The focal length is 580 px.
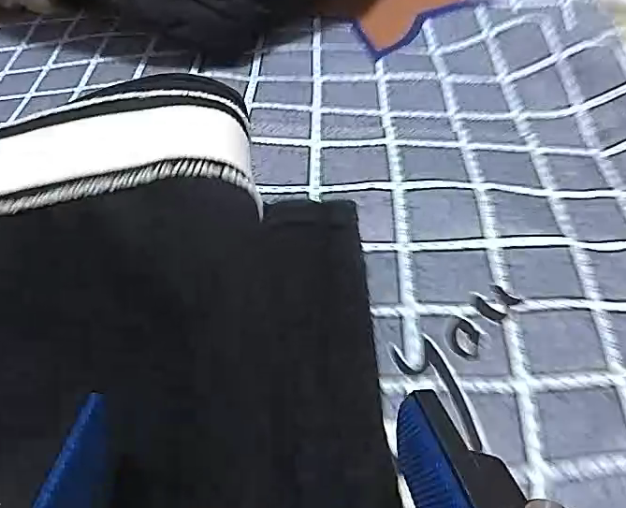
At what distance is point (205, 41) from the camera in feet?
1.219

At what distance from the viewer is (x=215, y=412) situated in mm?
129

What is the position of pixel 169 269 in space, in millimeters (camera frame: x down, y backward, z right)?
(4, -151, -38)

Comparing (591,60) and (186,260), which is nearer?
(186,260)

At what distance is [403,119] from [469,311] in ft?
0.481

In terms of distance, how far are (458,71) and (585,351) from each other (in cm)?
22.8

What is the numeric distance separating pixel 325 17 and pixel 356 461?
1.279ft

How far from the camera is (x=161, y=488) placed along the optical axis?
0.116m

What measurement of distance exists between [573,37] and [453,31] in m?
0.090

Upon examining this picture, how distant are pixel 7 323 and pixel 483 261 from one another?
0.199 m

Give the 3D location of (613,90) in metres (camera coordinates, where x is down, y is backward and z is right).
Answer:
(-0.102, -0.322, 0.193)

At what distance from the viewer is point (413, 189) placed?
294 mm

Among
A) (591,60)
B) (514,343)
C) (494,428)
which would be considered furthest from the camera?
(591,60)

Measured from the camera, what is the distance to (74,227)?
0.162m

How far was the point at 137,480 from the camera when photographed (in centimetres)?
11.7

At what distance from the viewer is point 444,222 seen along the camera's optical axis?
0.277 metres

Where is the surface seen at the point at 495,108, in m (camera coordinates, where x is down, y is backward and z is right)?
(-0.092, -0.349, 0.118)

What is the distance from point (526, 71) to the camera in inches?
14.14

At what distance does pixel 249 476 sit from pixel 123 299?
0.058 metres

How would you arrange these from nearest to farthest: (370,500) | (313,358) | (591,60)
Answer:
(370,500), (313,358), (591,60)

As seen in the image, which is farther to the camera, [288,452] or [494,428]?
[494,428]

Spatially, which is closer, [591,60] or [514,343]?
[514,343]

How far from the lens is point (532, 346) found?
222mm
